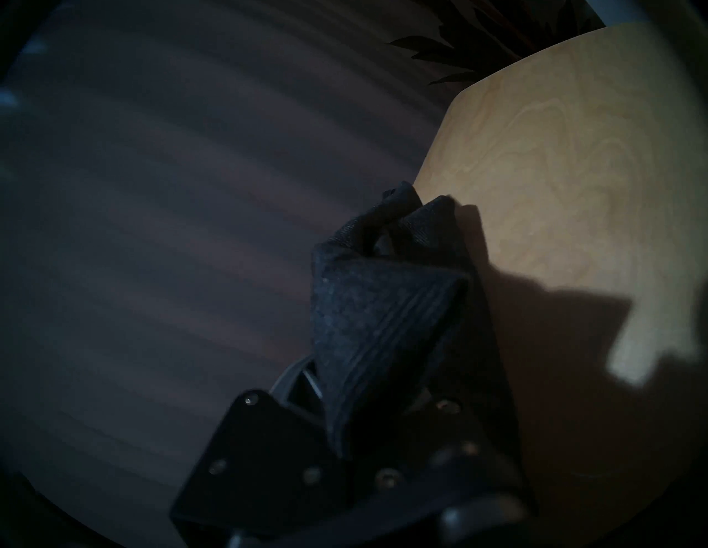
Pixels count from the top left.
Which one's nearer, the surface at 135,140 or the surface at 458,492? I'd say the surface at 458,492.
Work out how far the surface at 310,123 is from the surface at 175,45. It comes to 17.3 inches.
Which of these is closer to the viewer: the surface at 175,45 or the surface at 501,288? That's the surface at 501,288.
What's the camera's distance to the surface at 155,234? 26.3 inches from the camera.
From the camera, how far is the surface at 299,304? The surface at 299,304 sits about 32.3 inches away.
